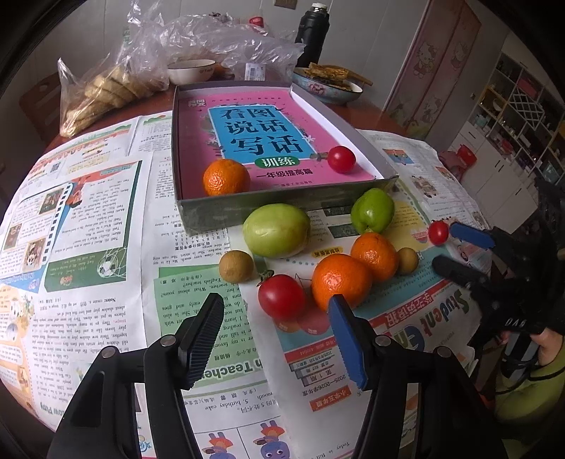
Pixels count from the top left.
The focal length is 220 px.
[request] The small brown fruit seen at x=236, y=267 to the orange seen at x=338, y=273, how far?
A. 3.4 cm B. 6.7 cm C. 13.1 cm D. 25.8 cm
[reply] B.
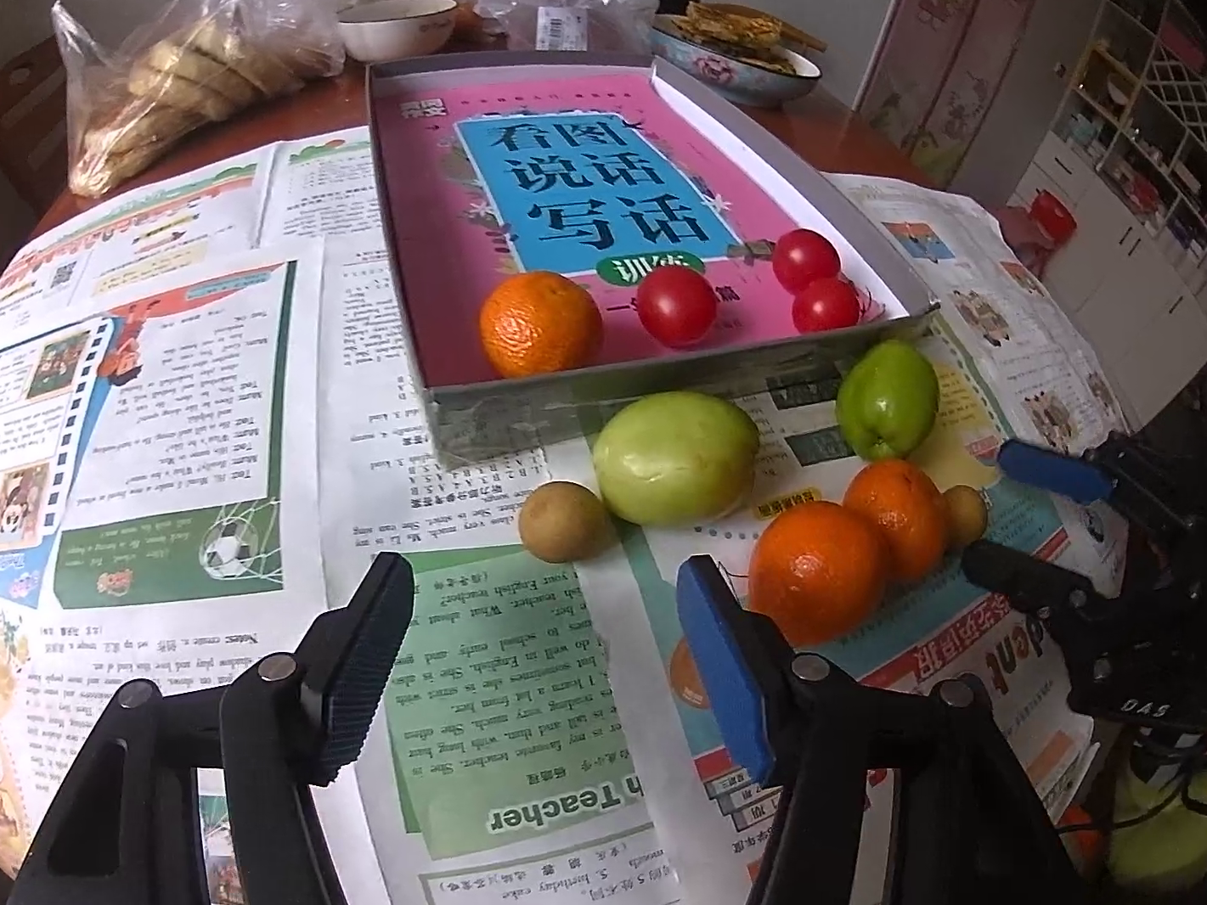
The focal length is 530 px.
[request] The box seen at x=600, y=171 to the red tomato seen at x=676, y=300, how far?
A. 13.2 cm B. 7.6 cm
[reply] A.
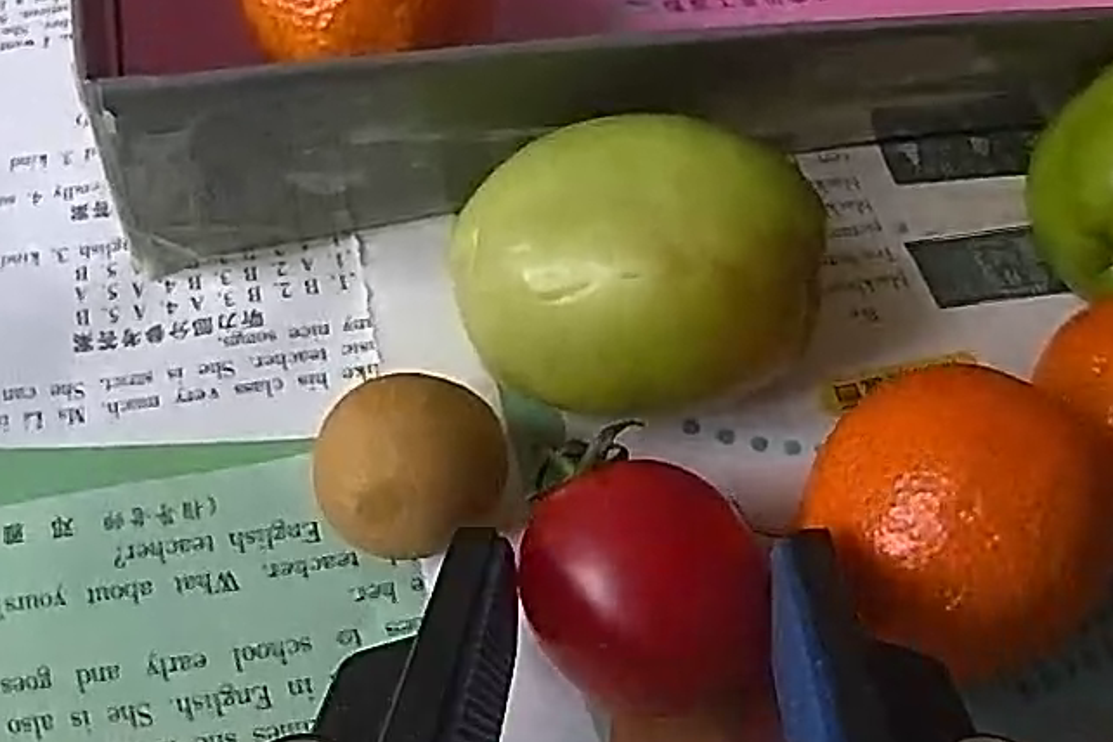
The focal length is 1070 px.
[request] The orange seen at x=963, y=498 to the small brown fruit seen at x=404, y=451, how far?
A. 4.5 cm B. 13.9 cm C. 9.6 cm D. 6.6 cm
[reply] D.
